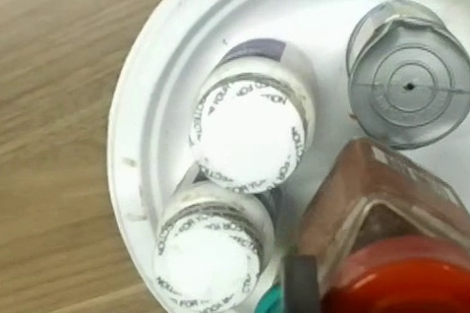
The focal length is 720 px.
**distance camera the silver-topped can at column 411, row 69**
The camera is separated from the silver-topped can at column 411, row 69 by 9.9 inches.

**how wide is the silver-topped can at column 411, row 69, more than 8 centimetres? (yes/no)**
No.

